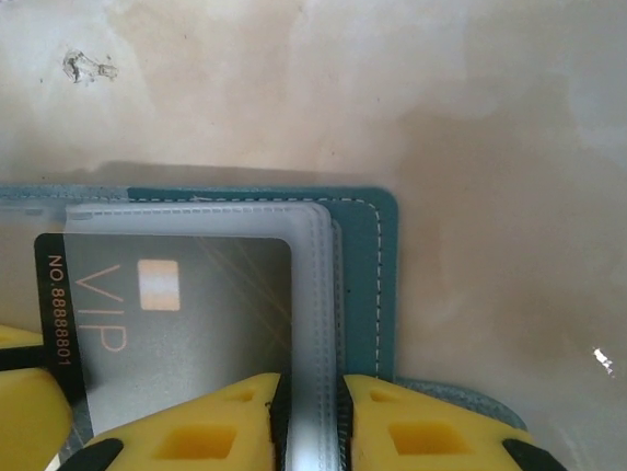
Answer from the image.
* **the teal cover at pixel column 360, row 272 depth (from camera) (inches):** 3.5
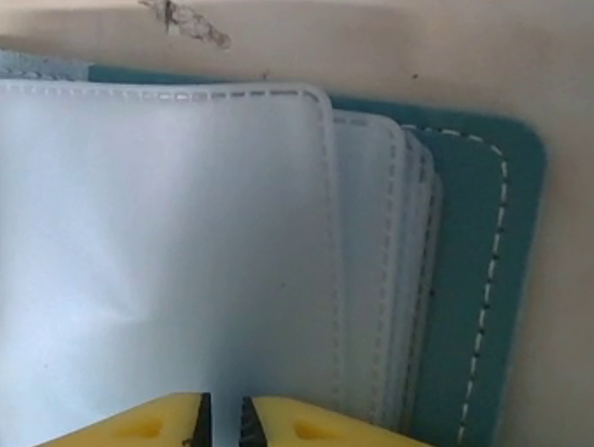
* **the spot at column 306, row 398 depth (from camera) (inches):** 3.7
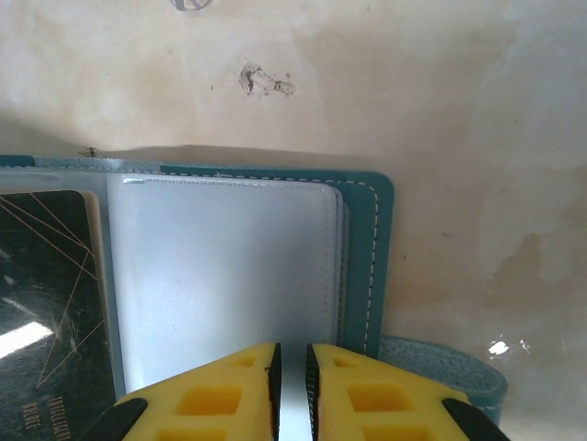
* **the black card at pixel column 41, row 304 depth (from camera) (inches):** 3.8
